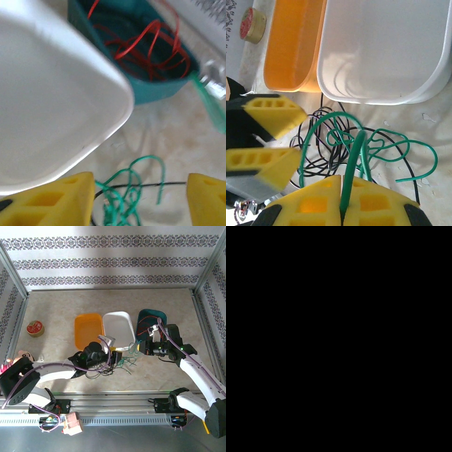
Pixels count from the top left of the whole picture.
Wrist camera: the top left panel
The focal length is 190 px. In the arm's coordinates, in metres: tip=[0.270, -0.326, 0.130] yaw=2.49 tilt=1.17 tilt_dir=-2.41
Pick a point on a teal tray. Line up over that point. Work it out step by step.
Teal tray: pixel (156, 92)
Spot straight below the gripper: (89, 218)
Error right in the picture ≈ 0.054 m
Error up in the picture ≈ 0.152 m
Picture right, in the arm's axes = (cos(yaw), sin(yaw)) = (cos(2.49), sin(2.49)) = (-0.795, 0.606)
Picture up, in the arm's axes = (-sin(yaw), cos(yaw)) = (-0.606, -0.795)
Move = error right · picture right + error up · picture up = 0.054 · (-0.795, 0.606) + 0.152 · (-0.606, -0.795) = (-0.135, -0.088) m
Target = tip + move = (0.270, -0.326) + (-0.135, -0.088) = (0.135, -0.414) m
Length of the move = √((-0.135)² + (-0.088)²) = 0.161 m
Already lined up (within 0.02 m)? 0.161 ≥ 0.02, so no
